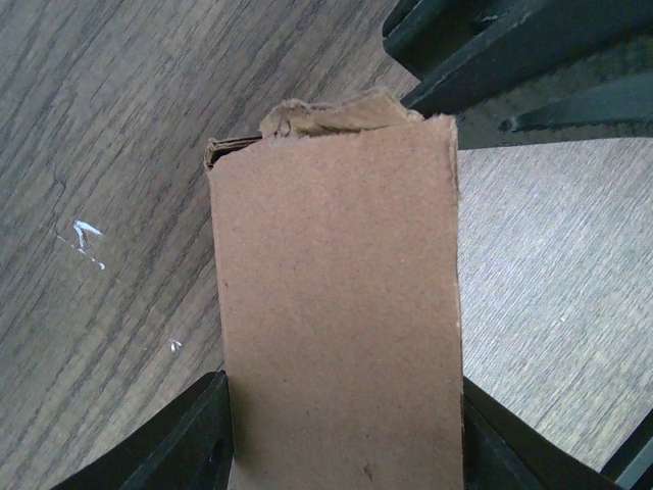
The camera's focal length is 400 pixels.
The range from the camera to point (123, 388) is 7.1 in.
Of point (174, 42) and point (355, 139), the camera is closer to point (355, 139).
The range from the camera to point (610, 370) is 7.4 in.
distance from point (355, 139) to point (174, 42) is roughly 5.5 in
The distance between the lens and point (460, 375) is 2.5 in.
Of point (403, 358) and point (306, 62), the lower depth value goes to point (403, 358).
The distance separating point (403, 358) and point (610, 370) is roughly 6.9 in.
